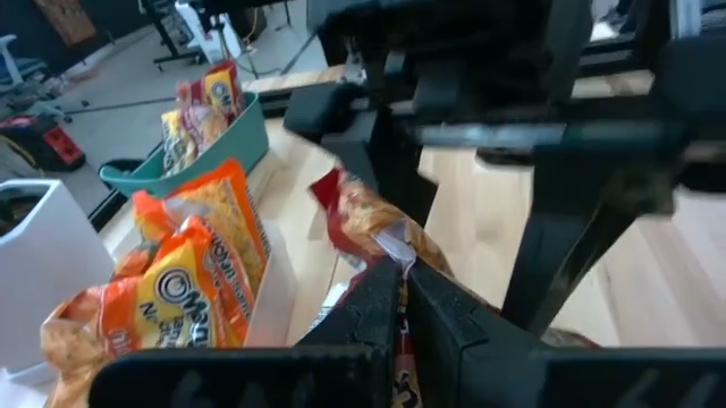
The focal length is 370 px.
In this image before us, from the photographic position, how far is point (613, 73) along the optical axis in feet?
1.599

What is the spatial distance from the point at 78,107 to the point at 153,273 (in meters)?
4.914

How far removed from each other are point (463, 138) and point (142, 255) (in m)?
0.236

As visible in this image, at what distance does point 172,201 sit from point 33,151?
346.1 centimetres

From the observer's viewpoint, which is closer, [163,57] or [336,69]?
[336,69]

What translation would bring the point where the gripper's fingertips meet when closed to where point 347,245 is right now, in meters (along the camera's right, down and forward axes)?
(-0.016, -0.006, 0.014)

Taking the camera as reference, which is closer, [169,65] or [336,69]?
[336,69]

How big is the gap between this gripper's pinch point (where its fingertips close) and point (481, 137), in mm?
60

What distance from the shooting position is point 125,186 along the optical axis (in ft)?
1.406

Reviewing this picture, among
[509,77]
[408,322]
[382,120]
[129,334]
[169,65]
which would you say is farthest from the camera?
[169,65]

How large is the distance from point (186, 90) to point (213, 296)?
14.93 inches

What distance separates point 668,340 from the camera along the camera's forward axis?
24.0 cm

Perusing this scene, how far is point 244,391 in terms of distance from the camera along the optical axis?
0.118ft

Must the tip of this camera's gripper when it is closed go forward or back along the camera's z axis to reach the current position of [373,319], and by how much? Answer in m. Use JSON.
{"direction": "back", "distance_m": 0.042}

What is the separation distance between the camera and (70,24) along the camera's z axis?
4.500 meters

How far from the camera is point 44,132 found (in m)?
2.661

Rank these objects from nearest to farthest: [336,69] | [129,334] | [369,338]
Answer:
1. [369,338]
2. [129,334]
3. [336,69]

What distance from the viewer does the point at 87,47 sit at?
470.6 cm

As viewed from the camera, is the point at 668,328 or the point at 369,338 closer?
the point at 369,338

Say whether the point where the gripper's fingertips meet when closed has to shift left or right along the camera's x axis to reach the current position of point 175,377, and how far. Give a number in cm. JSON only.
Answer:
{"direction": "left", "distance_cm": 2.9}

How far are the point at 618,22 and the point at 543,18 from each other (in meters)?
0.578

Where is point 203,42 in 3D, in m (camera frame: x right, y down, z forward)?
(-1.722, -1.750, 3.862)

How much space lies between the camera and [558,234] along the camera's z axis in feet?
0.344

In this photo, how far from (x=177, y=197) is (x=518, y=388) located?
28.6 cm

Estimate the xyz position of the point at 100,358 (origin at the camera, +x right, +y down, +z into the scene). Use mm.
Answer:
(-157, 90, 215)

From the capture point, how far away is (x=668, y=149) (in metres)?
0.089

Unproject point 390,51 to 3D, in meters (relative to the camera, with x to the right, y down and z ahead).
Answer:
(0.009, -0.058, 0.135)
